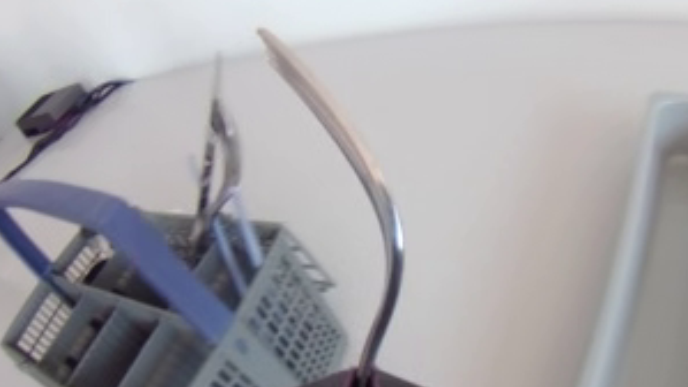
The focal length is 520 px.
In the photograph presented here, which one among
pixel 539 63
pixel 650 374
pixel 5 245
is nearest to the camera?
pixel 650 374

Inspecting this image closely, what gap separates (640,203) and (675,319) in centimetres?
7.8

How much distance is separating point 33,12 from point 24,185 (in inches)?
44.92

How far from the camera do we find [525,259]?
0.364m

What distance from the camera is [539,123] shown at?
1.557 feet

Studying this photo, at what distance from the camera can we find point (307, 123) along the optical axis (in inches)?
24.98

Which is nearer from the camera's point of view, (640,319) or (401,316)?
(640,319)

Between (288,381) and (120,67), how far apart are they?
3.382 feet

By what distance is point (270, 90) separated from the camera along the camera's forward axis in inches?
29.57

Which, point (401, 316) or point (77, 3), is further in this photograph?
point (77, 3)

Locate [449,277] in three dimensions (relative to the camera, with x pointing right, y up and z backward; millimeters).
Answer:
(78, -62, -379)

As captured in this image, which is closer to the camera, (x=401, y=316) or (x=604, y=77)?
(x=401, y=316)

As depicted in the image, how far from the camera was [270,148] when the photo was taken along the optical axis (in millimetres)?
622

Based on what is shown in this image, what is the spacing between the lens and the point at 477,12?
674 mm

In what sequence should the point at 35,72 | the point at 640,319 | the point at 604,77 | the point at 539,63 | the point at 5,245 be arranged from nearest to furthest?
the point at 640,319 < the point at 604,77 < the point at 539,63 < the point at 5,245 < the point at 35,72

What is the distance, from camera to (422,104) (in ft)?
1.864

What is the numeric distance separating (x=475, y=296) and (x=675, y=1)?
1.541 ft

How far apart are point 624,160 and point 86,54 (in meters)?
1.177

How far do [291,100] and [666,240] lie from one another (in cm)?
50.8

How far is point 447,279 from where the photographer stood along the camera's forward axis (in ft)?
1.243

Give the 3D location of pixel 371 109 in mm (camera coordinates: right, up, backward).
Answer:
(31, 98, -602)

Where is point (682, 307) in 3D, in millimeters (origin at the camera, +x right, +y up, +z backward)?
(218, -69, -281)

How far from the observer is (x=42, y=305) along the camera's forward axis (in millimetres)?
382
